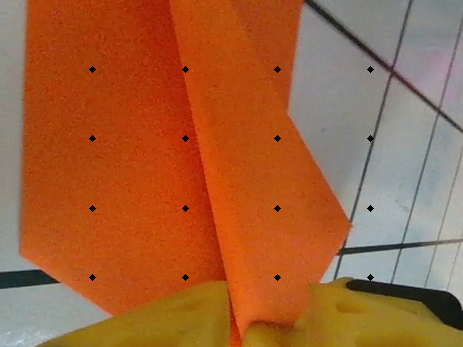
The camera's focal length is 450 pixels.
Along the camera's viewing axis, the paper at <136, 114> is 118mm out.
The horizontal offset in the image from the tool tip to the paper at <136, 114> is 34mm left.
